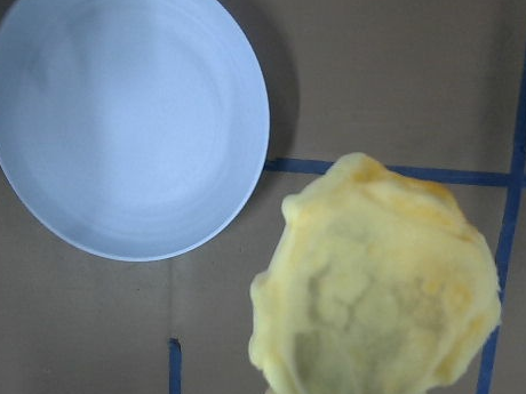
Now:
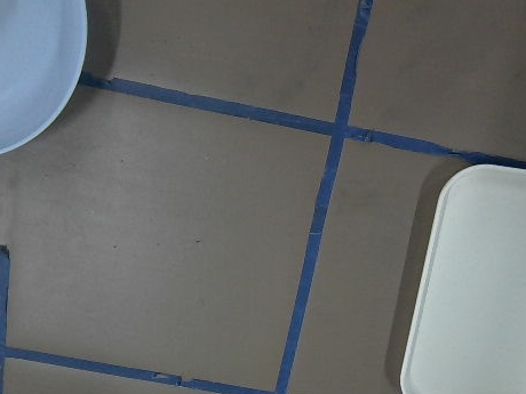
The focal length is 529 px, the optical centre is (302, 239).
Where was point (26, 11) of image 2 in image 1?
[186, 105]
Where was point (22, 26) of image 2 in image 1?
[182, 120]
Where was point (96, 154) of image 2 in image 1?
[262, 236]
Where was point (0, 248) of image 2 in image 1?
[171, 341]
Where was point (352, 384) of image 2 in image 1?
out of view
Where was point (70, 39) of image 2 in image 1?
[234, 126]
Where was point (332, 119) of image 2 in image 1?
[506, 170]
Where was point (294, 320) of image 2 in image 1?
[480, 386]
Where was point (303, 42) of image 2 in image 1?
[470, 95]
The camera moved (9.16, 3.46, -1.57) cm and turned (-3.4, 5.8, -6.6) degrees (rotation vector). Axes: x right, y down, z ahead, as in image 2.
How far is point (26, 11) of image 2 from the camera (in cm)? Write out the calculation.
Same point in image 1: (186, 105)
Lens distortion: small
Without the rotation = (186, 105) rotated by (3.4, -5.8, 6.6) degrees = (145, 51)
Shift in x = 145 - 26 = 119 px
Pixels from centre = 145 - 302 = -157 px
Depth = (focal length × move right - pixels from centre × move ahead) / shift = (529 × 9.16 - (-157) × (-1.57)) / 119 = (4845.64 - 246.49) / 119 = 4599.15 / 119 = 38.6 cm
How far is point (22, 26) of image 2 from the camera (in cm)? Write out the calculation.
Same point in image 1: (182, 120)
Lens distortion: small
Without the rotation = (182, 120) rotated by (3.4, -5.8, 6.6) degrees = (139, 66)
Shift in x = 139 - 22 = 117 px
Pixels from centre = 139 - 302 = -163 px
Depth = (focal length × move right - pixels from centre × move ahead) / shift = (529 × 9.16 - (-163) × (-1.57)) / 117 = (4845.64 - 255.91) / 117 = 4589.73 / 117 = 39.2 cm
